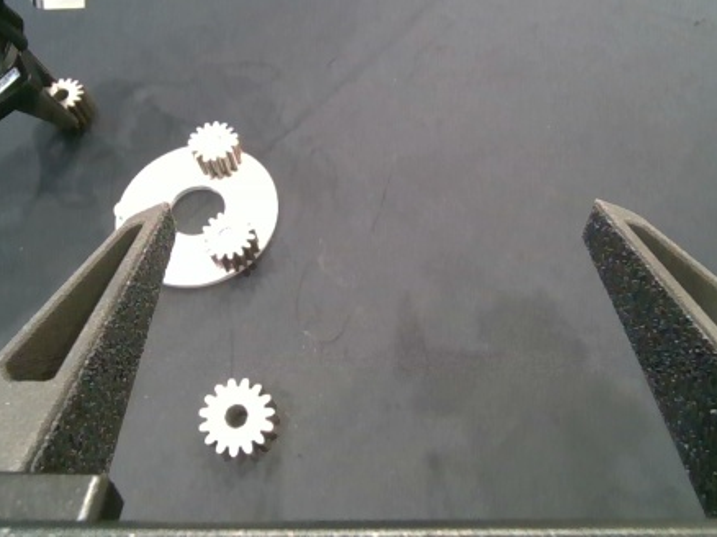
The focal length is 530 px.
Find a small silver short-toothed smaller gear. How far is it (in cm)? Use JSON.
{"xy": [213, 143], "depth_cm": 45.5}
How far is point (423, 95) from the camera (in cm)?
51.0
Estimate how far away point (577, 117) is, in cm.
48.8
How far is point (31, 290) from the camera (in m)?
0.437
